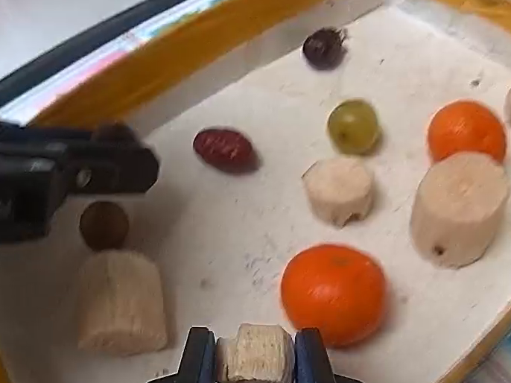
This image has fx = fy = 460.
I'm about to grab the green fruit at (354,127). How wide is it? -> 23 millimetres
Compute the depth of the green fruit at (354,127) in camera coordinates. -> 191 millimetres
